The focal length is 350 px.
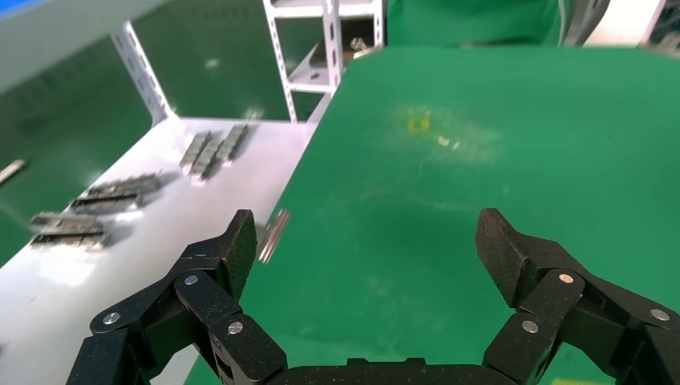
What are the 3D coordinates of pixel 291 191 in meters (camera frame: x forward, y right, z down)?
(0.466, -0.066, -0.007)

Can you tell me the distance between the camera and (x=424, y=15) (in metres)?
1.273

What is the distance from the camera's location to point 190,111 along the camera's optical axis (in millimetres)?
2316

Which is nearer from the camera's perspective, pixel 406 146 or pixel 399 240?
pixel 399 240

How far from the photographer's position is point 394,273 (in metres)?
0.364

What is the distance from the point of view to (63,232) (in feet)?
1.884

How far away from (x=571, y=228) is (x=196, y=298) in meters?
0.407

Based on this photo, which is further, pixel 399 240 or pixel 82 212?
pixel 82 212

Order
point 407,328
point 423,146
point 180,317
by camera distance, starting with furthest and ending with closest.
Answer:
point 423,146 → point 407,328 → point 180,317

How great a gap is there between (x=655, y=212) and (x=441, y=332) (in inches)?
11.28

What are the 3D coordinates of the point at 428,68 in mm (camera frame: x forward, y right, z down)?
(670, 169, -247)

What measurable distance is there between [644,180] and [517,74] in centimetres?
28.9

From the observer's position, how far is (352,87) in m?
0.646

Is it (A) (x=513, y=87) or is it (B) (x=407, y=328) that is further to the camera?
(A) (x=513, y=87)

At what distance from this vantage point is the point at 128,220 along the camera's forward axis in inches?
24.12

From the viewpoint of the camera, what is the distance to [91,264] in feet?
1.808

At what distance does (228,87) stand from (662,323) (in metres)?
2.678

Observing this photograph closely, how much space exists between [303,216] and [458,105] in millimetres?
325

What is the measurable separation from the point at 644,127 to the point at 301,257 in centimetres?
50.6

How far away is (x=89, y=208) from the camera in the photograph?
61.5cm

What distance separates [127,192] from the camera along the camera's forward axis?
0.638 meters

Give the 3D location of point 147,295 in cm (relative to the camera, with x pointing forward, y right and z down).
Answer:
(10.1, -5.6, 2.9)

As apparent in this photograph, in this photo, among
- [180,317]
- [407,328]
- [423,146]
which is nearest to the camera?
[180,317]
